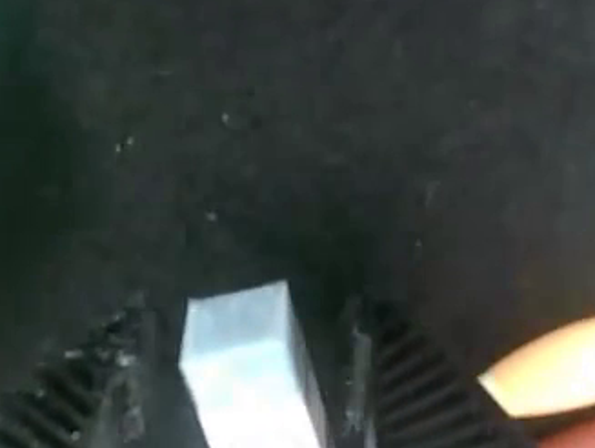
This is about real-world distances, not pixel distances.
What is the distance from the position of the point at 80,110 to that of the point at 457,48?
51mm

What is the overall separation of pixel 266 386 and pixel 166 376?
2.7cm

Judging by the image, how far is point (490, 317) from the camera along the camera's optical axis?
130mm

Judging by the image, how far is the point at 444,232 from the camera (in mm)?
123

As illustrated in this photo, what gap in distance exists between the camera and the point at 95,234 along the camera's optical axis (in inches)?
4.76

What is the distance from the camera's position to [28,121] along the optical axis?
0.112 m

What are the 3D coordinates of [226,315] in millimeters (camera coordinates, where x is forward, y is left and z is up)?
(118, 10, -13)

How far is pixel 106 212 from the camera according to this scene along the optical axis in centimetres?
11.9

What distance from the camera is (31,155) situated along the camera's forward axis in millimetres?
115

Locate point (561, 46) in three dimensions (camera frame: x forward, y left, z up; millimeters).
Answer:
(110, -34, 23)

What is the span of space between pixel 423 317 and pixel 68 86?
0.063m

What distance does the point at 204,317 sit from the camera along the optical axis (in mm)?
120

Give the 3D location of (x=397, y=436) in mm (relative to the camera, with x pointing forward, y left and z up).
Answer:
(100, -12, -25)

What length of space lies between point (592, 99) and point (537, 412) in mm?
48

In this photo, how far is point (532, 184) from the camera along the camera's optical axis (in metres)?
0.120

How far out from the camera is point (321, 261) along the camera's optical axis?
12.4cm

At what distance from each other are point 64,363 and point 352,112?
0.052m
